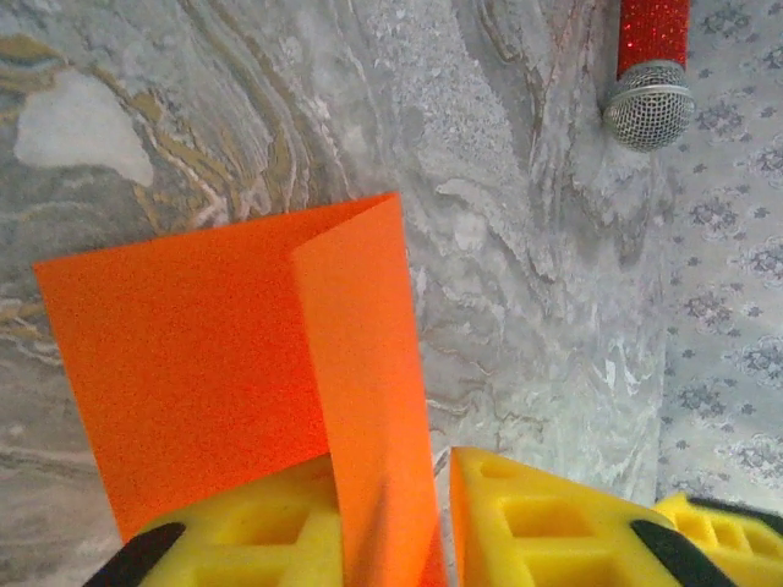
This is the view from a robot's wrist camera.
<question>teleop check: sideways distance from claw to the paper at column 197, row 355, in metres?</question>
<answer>My estimate is 0.043 metres left.</answer>
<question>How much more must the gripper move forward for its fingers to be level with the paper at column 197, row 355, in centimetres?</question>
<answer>The paper at column 197, row 355: 1.5 centimetres.</answer>
